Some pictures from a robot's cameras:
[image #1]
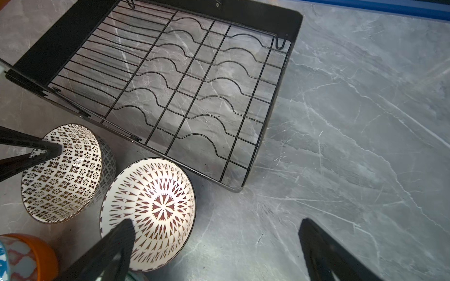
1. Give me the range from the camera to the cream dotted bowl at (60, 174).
The camera sees the cream dotted bowl at (60, 174) at a depth of 0.232m.
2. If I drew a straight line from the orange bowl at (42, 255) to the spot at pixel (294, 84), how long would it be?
A string stretched from the orange bowl at (42, 255) to the spot at pixel (294, 84) would measure 0.424m.
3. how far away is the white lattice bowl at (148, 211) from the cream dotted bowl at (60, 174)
Taking depth into account, the cream dotted bowl at (60, 174) and the white lattice bowl at (148, 211) are 0.140m apart.
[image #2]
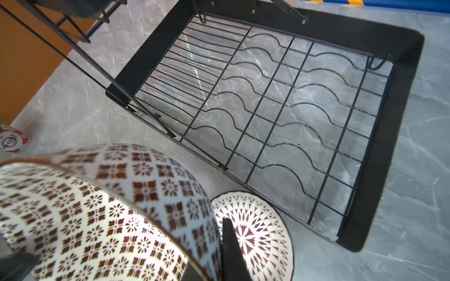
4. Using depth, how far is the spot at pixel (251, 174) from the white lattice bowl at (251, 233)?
Straight-line distance, the spot at pixel (251, 174) to the white lattice bowl at (251, 233): 0.076m.
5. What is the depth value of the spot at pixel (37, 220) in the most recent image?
In camera coordinates, the spot at pixel (37, 220) in the most recent image has a depth of 0.089m.
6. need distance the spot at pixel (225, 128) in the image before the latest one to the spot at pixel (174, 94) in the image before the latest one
Between the spot at pixel (225, 128) in the image before the latest one and the spot at pixel (174, 94) in the image before the latest one, the distance is 0.113m.
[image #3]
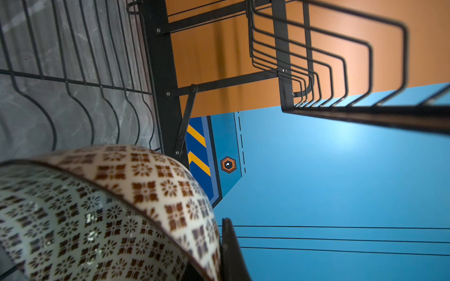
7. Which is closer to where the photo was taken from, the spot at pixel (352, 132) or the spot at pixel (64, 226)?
The spot at pixel (352, 132) and the spot at pixel (64, 226) differ in depth, and the closer of them is the spot at pixel (64, 226).
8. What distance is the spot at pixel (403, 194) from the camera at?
The spot at pixel (403, 194) lies at roughly 0.407m from the camera.
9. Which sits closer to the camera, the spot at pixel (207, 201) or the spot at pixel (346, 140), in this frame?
Between the spot at pixel (207, 201) and the spot at pixel (346, 140), the one that comes first in depth is the spot at pixel (207, 201).
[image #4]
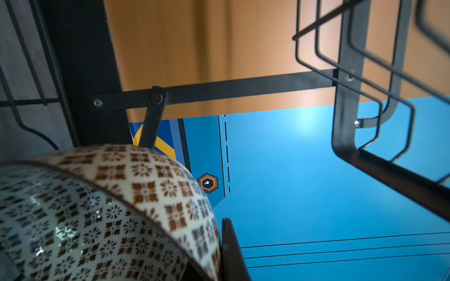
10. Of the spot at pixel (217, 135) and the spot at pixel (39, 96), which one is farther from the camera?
From the camera's viewpoint, the farther of the spot at pixel (39, 96) and the spot at pixel (217, 135) is the spot at pixel (217, 135).
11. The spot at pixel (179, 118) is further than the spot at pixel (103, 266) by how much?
Measured from the camera, the spot at pixel (179, 118) sits behind the spot at pixel (103, 266) by 0.172m.
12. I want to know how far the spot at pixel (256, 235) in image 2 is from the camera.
Judging by eye, the spot at pixel (256, 235) in image 2 is 0.228m from the camera.
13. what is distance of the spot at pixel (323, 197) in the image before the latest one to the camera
Along the camera's viewing axis, the spot at pixel (323, 197) in the image before the latest one is 0.441m out.
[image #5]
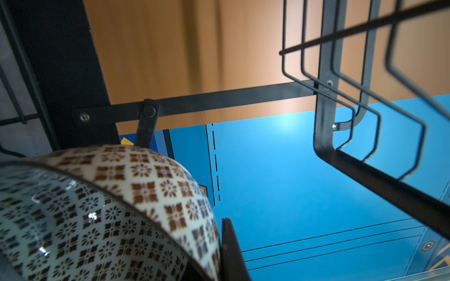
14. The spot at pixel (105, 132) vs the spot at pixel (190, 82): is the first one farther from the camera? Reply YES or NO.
NO.
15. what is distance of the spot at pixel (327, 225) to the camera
From where the picture was taken, the spot at pixel (327, 225) is about 0.436m away.
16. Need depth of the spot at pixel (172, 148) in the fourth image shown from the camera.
The distance between the lens and the spot at pixel (172, 148) in the fourth image shown is 0.298m.
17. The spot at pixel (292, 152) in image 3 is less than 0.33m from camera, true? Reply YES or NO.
NO.
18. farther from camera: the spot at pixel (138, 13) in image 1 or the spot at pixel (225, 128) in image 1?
Seen from the camera, of the spot at pixel (138, 13) in image 1 and the spot at pixel (225, 128) in image 1 the further one is the spot at pixel (138, 13) in image 1.
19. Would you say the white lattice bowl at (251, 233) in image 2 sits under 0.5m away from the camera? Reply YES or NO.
YES.
